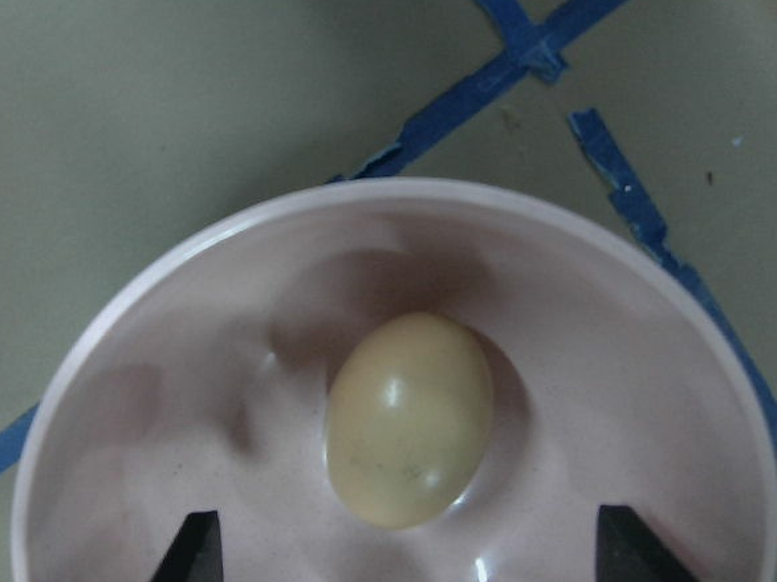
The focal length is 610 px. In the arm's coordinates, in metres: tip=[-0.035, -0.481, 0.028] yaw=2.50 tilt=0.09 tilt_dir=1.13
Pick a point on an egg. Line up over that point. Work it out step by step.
Egg: pixel (410, 411)
Going straight down, the gripper lands at: (403, 524)
Offset right in the picture ≈ 0.001 m
Offset up in the picture ≈ 0.033 m
Picture right, in the arm's axes = (cos(yaw), sin(yaw)) = (cos(2.50), sin(2.50)) = (-0.801, 0.598)
Picture up, in the arm's axes = (-sin(yaw), cos(yaw)) = (-0.598, -0.801)
Move = offset right * picture right + offset up * picture up = 0.001 * (-0.801, 0.598) + 0.033 * (-0.598, -0.801) = (-0.021, -0.026) m
Target = tip + move = (-0.035, -0.481) + (-0.021, -0.026) = (-0.056, -0.507) m
Length of the move = sqrt((-0.021)^2 + (-0.026)^2) = 0.033 m
Lined up before moving (within 0.02 m)? 0.033 >= 0.02, so no
